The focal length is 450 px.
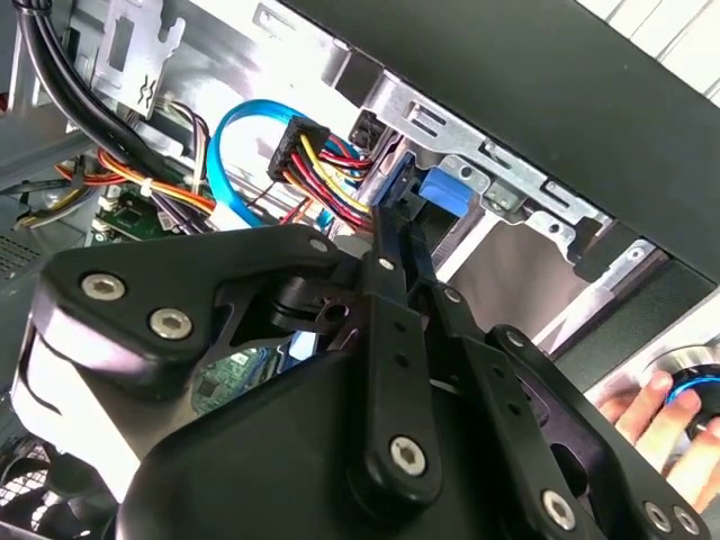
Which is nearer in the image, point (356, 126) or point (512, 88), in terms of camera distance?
point (512, 88)

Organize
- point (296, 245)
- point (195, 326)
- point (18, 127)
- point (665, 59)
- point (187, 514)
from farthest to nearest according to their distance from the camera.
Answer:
point (665, 59) > point (18, 127) > point (296, 245) > point (195, 326) > point (187, 514)

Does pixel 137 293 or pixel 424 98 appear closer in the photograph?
pixel 137 293

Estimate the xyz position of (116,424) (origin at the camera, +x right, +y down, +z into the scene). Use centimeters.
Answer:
(-3.6, 2.3, 6.5)

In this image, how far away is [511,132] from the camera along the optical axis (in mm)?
118

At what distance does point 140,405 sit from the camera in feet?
0.226

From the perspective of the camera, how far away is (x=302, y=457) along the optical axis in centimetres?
6.5

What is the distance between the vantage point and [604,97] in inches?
4.39

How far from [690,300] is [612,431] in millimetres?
67

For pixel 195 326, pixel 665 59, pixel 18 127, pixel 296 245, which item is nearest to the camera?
pixel 195 326

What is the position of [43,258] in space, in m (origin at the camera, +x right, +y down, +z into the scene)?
(-0.225, -0.006, 0.314)

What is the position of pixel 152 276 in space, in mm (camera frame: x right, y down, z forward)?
(-36, 2, 78)

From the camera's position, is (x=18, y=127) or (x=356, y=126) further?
(x=356, y=126)

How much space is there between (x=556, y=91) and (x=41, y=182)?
332 millimetres

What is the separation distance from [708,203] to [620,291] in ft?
0.116

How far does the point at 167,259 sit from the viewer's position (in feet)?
0.274

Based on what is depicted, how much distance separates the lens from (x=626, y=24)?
25.2 centimetres

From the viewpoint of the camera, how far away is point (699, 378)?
336 millimetres

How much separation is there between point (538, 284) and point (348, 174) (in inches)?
3.84

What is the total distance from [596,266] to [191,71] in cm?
26.5

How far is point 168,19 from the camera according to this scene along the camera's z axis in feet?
0.719

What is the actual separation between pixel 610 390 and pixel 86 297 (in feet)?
1.383

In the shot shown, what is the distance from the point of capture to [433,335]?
0.369 feet
